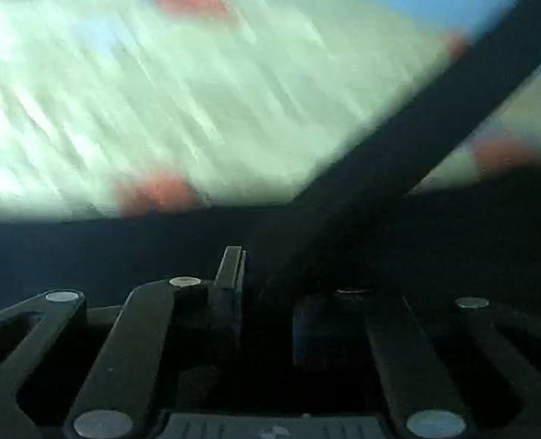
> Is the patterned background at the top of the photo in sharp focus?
No, it is blurred.
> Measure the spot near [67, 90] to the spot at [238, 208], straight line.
roughly 20.2 cm
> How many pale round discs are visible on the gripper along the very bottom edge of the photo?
Two
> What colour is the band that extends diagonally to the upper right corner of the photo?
Black or very dark
